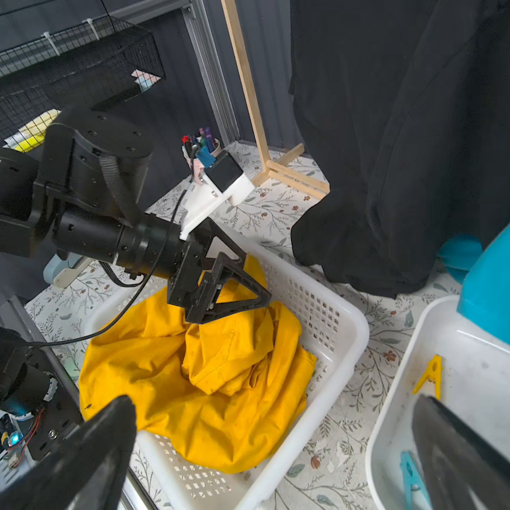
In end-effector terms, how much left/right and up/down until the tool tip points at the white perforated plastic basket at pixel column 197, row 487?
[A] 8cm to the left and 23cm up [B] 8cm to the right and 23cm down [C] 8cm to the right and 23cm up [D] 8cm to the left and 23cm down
D
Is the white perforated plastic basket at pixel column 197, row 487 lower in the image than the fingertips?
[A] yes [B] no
A
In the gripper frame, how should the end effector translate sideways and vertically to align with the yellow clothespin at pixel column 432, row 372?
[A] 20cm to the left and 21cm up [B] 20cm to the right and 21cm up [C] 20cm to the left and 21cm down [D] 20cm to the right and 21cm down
D
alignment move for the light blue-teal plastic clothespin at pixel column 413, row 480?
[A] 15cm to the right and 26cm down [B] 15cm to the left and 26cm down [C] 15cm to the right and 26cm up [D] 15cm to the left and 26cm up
A
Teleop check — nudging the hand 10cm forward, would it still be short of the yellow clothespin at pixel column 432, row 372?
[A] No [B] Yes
B
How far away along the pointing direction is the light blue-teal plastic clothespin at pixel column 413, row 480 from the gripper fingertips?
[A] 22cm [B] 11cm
B
